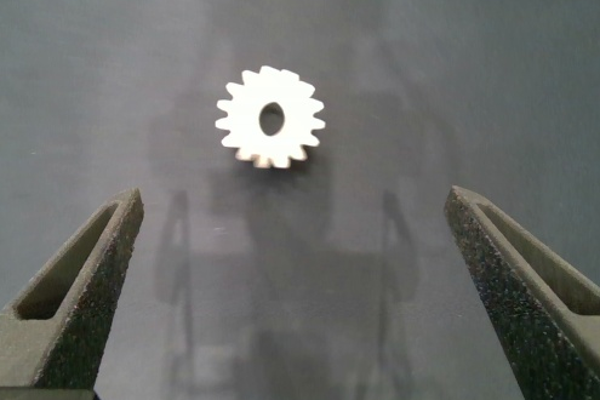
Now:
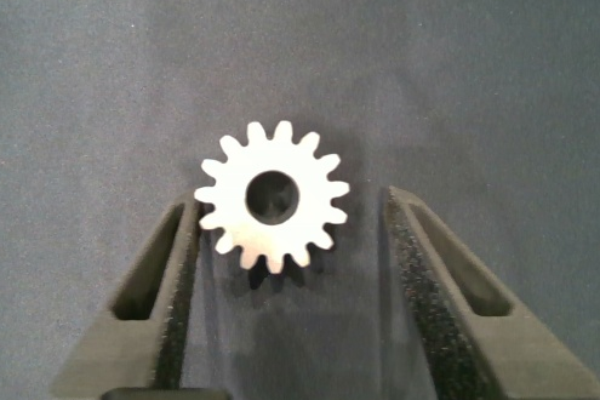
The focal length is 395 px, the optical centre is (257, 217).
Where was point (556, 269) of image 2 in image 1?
[501, 191]
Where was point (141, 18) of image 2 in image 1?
out of view
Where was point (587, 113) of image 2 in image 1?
[529, 82]
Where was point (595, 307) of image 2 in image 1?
[525, 220]
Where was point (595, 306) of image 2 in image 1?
[525, 219]
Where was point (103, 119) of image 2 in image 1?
[195, 60]
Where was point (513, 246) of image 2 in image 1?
[471, 172]
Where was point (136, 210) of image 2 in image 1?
[211, 125]
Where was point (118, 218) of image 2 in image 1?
[198, 130]
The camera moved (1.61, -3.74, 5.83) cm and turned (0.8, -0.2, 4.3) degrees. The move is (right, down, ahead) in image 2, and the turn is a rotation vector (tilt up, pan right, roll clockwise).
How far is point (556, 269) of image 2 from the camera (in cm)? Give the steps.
In image 1: (501, 191)
Lens distortion: small
Corrected for the turn = (501, 191) rotated by (-0.8, 0.2, -4.3) degrees = (500, 178)
Shift in y = 178 - 269 = -91 px
Pixels from centre = 178 - 217 = -39 px
Depth = (focal length × move down - pixels from centre × move ahead) / shift = (395 × (-3.74) - (-39) × 5.83) / (-91) = (-1477.3 - (-227.37)) / (-91) = -1249.93 / (-91) = 13.7 cm
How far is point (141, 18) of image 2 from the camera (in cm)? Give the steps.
In image 1: out of view, so can't triangulate
Estimated depth ≈ 12.6 cm
